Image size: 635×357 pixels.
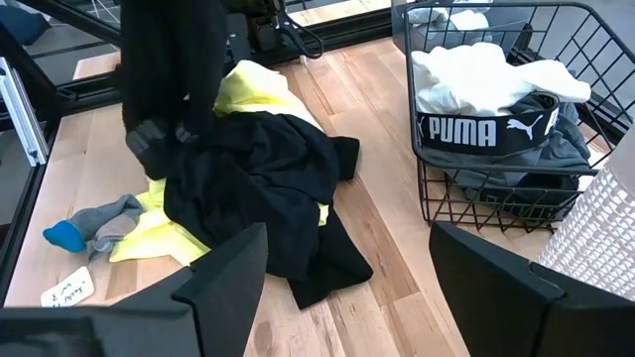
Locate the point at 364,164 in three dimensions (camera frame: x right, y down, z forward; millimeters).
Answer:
(53, -18, 416)

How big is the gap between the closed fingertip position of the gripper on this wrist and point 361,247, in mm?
241

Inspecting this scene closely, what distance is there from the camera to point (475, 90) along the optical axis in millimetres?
317

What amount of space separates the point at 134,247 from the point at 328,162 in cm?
23.3

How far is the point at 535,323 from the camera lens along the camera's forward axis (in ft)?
0.201

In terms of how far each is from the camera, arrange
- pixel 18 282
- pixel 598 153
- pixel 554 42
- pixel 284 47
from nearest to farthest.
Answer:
1. pixel 18 282
2. pixel 598 153
3. pixel 554 42
4. pixel 284 47

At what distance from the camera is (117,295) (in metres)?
0.324

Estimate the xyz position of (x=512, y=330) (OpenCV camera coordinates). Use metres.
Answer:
(0.040, 0.032, 0.067)

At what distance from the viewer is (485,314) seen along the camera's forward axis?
7.6 cm

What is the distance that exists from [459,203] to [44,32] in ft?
11.561

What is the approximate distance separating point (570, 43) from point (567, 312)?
1.700ft

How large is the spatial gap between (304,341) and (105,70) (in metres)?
0.605

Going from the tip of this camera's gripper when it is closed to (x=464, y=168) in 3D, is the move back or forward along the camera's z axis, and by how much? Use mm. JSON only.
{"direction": "forward", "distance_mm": 154}

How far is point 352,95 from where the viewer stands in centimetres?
50.8

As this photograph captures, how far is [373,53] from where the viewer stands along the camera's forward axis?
58.1 cm

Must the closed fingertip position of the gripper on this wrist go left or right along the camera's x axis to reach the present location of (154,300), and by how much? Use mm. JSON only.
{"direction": "left", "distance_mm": 41}

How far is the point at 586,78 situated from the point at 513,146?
227 millimetres

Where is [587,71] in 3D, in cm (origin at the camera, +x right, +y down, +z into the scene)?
(34.2, -13.7, 41.0)

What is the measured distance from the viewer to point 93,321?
3.5 cm

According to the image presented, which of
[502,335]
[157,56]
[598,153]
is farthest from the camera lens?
[598,153]

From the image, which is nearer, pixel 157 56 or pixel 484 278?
pixel 484 278

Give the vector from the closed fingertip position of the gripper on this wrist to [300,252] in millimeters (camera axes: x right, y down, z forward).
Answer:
(-32, 50, 187)

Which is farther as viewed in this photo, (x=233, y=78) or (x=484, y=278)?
(x=233, y=78)

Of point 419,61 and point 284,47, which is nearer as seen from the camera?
point 419,61

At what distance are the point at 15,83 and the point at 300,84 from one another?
1.304ft

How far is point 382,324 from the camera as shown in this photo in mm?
291

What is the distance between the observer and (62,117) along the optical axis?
521 mm
